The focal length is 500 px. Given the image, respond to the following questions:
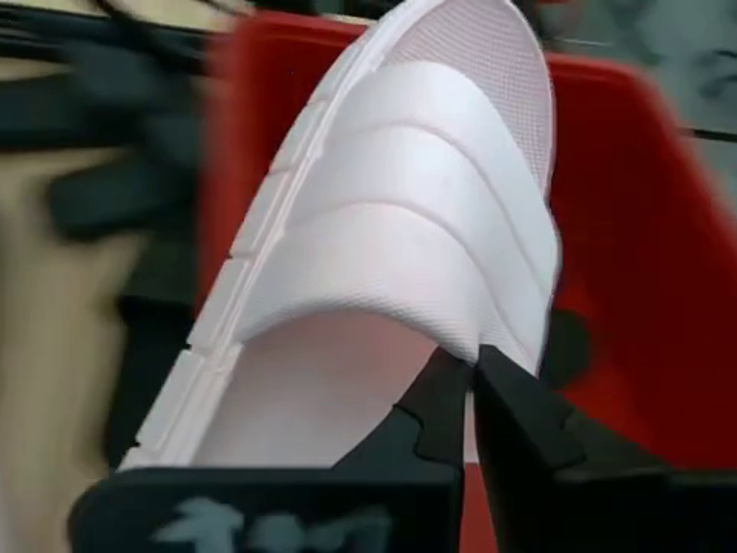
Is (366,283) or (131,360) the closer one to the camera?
(366,283)

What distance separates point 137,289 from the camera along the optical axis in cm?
42.9

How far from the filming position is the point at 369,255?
110 millimetres

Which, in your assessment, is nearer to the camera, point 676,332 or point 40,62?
point 676,332

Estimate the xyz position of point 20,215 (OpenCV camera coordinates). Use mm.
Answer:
(-335, -59, 514)

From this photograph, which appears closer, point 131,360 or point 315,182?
point 315,182

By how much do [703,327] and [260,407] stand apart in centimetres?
43.4

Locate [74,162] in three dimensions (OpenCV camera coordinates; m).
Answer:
(-0.309, -0.121, 0.556)

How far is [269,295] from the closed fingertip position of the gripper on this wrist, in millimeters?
46

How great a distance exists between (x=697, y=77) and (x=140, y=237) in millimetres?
3182

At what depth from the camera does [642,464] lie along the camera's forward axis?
54 mm

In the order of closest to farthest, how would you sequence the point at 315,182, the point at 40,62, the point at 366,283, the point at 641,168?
the point at 366,283 < the point at 315,182 < the point at 641,168 < the point at 40,62

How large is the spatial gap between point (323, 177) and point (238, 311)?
3.9cm

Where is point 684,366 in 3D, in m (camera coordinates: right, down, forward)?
(0.299, 0.085, 0.439)

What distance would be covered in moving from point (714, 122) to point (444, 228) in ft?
9.99

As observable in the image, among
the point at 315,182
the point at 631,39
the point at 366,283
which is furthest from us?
the point at 631,39

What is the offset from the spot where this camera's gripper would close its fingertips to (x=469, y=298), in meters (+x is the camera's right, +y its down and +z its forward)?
(0.002, -0.014, 0.008)

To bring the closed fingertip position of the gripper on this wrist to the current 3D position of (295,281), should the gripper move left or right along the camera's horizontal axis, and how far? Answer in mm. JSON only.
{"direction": "left", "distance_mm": 37}

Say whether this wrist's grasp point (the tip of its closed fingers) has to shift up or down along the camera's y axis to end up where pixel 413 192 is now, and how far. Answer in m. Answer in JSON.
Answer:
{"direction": "up", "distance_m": 0.040}

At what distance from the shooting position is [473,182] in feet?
0.44

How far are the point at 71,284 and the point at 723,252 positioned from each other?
23.19 inches

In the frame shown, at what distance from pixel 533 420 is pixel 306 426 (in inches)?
3.69

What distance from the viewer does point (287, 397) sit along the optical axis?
0.477 feet

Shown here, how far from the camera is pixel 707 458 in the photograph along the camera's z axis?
0.41 metres

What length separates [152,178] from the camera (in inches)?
20.88

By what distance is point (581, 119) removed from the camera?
0.51 meters

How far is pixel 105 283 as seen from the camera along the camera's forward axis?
49.2 centimetres
